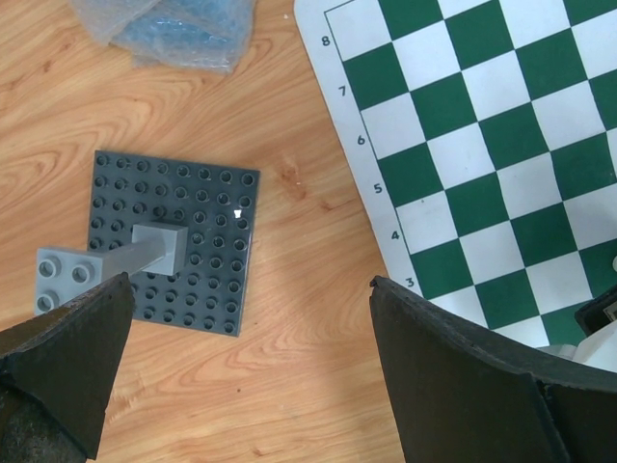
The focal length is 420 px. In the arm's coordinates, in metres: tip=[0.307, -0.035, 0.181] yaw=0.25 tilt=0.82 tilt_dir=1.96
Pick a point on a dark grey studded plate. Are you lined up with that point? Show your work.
Dark grey studded plate: pixel (195, 195)
Going straight down, the gripper lands at: (283, 241)
Offset right in the image: about -0.065 m
Offset up in the image: about 0.034 m
Image right, in the arm's axes = (cos(yaw), sin(yaw)) = (cos(0.25), sin(0.25)) = (0.969, 0.247)
Image up, in the arm's axes = (-sin(yaw), cos(yaw)) = (-0.247, 0.969)
Move = offset right * image right + offset up * image up = -0.065 * (0.969, 0.247) + 0.034 * (-0.247, 0.969) = (-0.071, 0.017) m
Goal = tip + move = (0.307, -0.035) + (-0.071, 0.017) = (0.236, -0.018) m
Distance to move = sqrt((-0.071)^2 + 0.017^2) = 0.073 m
Lined up (within 0.02 m)? 0.073 >= 0.02, so no
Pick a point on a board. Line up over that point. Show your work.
Board: pixel (490, 95)
Going straight down, the gripper lands at: (283, 241)
Offset right in the image: about 0.143 m
Offset up in the image: about 0.106 m
Image right, in the arm's axes = (cos(yaw), sin(yaw)) = (cos(0.25), sin(0.25)) = (0.969, 0.247)
Image up, in the arm's axes = (-sin(yaw), cos(yaw)) = (-0.247, 0.969)
Move = offset right * image right + offset up * image up = 0.143 * (0.969, 0.247) + 0.106 * (-0.247, 0.969) = (0.112, 0.138) m
Goal = tip + move = (0.307, -0.035) + (0.112, 0.138) = (0.419, 0.103) m
Distance to move = sqrt(0.112^2 + 0.138^2) = 0.178 m
Lined up before the move (within 0.02 m)? 0.178 >= 0.02, so no
